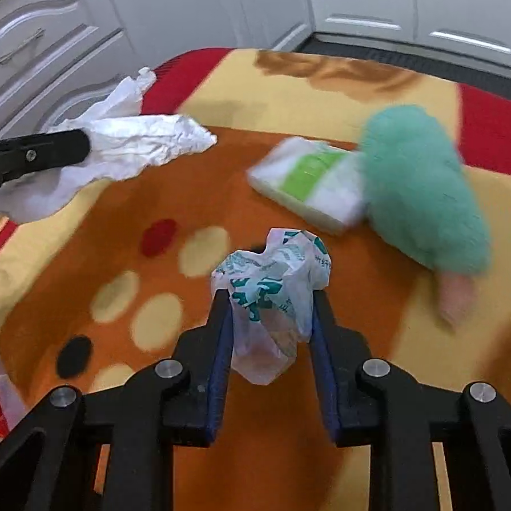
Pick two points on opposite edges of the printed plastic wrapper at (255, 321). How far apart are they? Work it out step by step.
Real size ≈ 5.5 cm
Edge pixels: (238, 372), (287, 229)
Apparent size = √((287 - 238)² + (372 - 229)²) = 151 px
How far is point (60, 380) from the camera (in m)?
0.175
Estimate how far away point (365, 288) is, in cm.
18.0
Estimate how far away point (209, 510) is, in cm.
12.0
